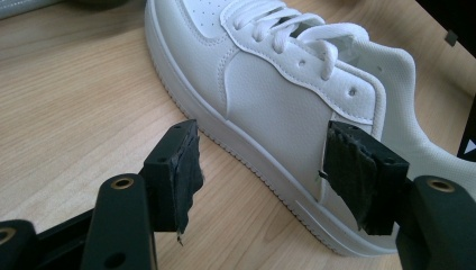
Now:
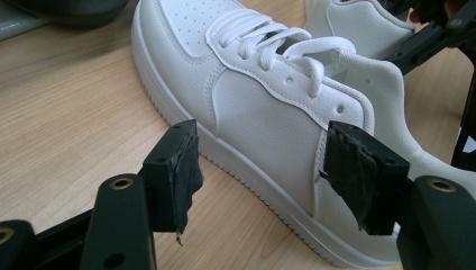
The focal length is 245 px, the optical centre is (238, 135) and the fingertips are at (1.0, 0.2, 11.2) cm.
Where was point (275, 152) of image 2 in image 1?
[285, 135]
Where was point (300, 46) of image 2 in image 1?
[313, 31]
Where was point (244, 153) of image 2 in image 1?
[252, 136]
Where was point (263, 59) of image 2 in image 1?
[277, 41]
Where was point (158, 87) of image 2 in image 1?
[170, 68]
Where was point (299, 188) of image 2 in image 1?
[306, 171]
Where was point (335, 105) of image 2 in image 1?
[347, 88]
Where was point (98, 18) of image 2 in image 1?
out of view
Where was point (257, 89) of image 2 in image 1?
[270, 71]
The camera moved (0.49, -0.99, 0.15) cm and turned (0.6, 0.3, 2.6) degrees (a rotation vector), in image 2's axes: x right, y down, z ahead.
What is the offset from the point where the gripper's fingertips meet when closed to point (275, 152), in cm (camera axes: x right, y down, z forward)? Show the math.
In image 1: (285, 135)
Lens distortion: small
Without the rotation = (285, 135) rotated by (-0.6, -0.3, -2.6) degrees = (284, 135)
Parallax in y = 135 - 152 = -17 px
Pixels from centre = 135 - 135 = 0 px
Depth = (focal length * move down - pixels from centre * move ahead) / parallax = (245 * (-0.99) - 0 * 0.15) / (-17) = (-242.55 - 0) / (-17) = -242.55 / (-17) = 14.3 cm
Right of the camera = (x - centre x) * depth / focal length = (275 - 238) * 14.3 / 245 = 2.2 cm
Down from the camera = (y - centre y) * depth / focal length = (152 - 135) * 14.3 / 245 = 1.0 cm
From the fingertips = (right, down, depth) - fingertips = (2.2, 1.0, 14.3) - (1.0, 0.2, 11.2) = (1.2, 0.8, 3.1) cm
Would closing now pinch that exact spot? no
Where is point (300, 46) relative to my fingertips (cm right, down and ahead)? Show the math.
In image 1: (313, 31)
Lens distortion: small
Without the rotation = (313, 31) rotated by (-0.6, -0.3, -2.6) degrees = (307, 31)
Parallax in y = 31 - 46 = -15 px
Pixels from centre = 31 - 135 = -104 px
Depth = (focal length * move down - pixels from centre * move ahead) / parallax = (245 * (-0.99) - (-104) * 0.15) / (-15) = (-242.55 - (-15.6)) / (-15) = -226.95 / (-15) = 15.1 cm
Right of the camera = (x - centre x) * depth / focal length = (300 - 238) * 15.1 / 245 = 3.8 cm
Down from the camera = (y - centre y) * depth / focal length = (46 - 135) * 15.1 / 245 = -5.5 cm
From the fingertips = (right, down, depth) - fingertips = (3.8, -5.5, 15.1) - (1.0, 0.2, 11.2) = (2.8, -5.7, 3.9) cm
Would closing now pinch that exact spot? no
